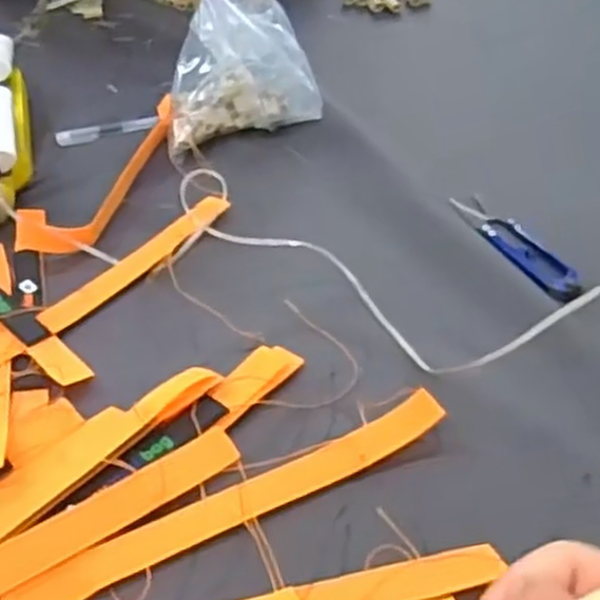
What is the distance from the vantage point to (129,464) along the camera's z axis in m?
0.389

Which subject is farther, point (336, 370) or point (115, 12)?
point (115, 12)

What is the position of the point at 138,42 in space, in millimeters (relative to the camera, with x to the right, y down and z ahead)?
(-160, -255, 782)

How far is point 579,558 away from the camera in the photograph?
24.9 cm

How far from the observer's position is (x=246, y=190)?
0.596 m

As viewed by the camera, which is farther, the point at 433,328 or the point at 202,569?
the point at 433,328

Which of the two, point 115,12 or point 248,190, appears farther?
point 115,12

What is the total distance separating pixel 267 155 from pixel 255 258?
0.147 meters

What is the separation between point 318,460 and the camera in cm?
40.0

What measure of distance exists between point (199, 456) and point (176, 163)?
286 millimetres

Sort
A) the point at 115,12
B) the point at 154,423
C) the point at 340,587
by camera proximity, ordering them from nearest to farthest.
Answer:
the point at 340,587
the point at 154,423
the point at 115,12

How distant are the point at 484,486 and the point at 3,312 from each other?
290mm

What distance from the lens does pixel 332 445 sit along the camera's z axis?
40.4 cm

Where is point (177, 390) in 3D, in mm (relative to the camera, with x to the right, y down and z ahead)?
(-65, 48, 427)

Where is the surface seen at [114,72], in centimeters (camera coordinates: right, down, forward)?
(-17.3, -21.3, 73.5)

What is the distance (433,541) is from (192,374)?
0.148 metres

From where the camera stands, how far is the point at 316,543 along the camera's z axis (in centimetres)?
37.0

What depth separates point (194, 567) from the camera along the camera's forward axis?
1.186 feet

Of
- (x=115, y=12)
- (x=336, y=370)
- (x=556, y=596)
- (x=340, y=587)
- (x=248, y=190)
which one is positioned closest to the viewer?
(x=556, y=596)

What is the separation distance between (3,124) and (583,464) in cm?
43.3

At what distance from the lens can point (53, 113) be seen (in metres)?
0.681

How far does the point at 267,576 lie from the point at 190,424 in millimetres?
90

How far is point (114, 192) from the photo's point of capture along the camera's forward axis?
22.50 inches
